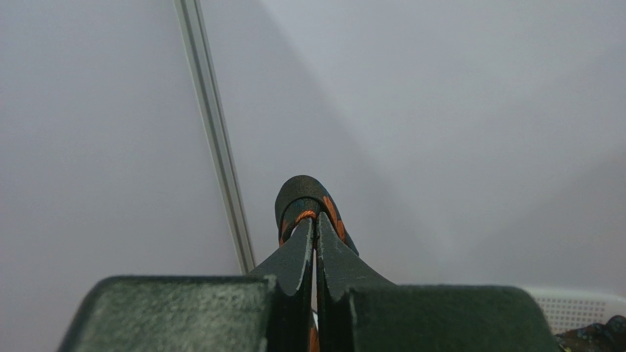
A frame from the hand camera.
Which is further off, point (141, 290) or point (388, 248)? Answer in a sentence.
For point (141, 290) versus point (388, 248), the deeper object is point (388, 248).

Looking at this photo, what's the depth of point (194, 18)? Answer in a sentence.
The estimated depth of point (194, 18) from the camera is 22.3 inches.

What depth would a depth sensor at the camera report for point (216, 134)? Answer in a sentence.
The distance between the camera and point (216, 134) comes out to 26.1 inches.

How far into the scene is point (413, 105), counting from the camera? Answer in a sentence.
Point (413, 105) is at a depth of 22.8 inches.

Depth of point (578, 140) from the viewer? Answer in a sentence.
The depth of point (578, 140) is 21.8 inches.

